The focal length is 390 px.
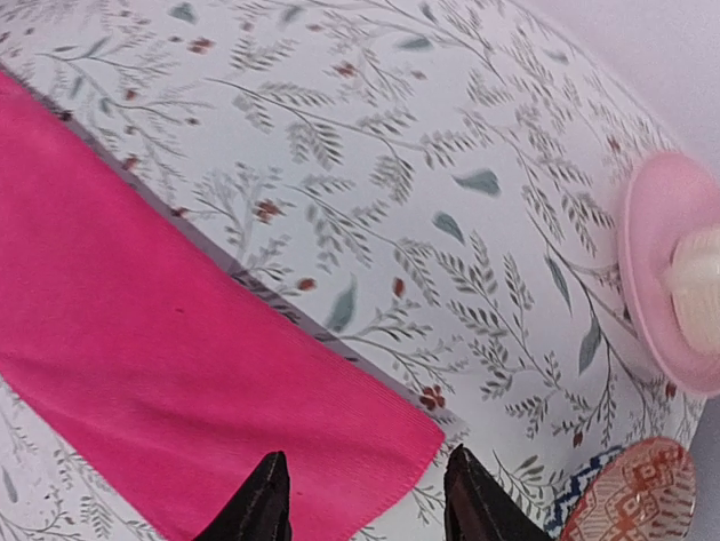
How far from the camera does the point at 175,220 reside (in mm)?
205

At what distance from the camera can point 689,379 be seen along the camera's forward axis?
0.695 ft

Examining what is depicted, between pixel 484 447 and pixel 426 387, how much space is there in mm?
51

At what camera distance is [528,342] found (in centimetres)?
21.6

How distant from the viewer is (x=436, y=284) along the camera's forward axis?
216mm

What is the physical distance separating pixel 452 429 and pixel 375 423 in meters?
0.04

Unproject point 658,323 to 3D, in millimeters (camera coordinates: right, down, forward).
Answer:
(216, 38, 223)

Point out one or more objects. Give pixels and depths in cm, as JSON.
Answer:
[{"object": "patterned ball", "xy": [629, 500], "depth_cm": 18.3}]

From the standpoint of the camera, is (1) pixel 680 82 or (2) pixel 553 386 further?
(1) pixel 680 82

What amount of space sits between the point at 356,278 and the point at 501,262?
0.09 meters

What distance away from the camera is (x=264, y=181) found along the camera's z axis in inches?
8.52

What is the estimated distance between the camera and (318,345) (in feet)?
0.66

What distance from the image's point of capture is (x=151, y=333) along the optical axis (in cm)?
18.9

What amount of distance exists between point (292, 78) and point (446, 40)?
0.12 meters

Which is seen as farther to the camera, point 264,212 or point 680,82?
point 680,82

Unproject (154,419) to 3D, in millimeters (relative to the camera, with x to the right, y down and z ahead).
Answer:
(-110, 80, 179)

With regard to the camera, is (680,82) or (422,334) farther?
(680,82)

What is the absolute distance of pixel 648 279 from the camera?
9.02 inches
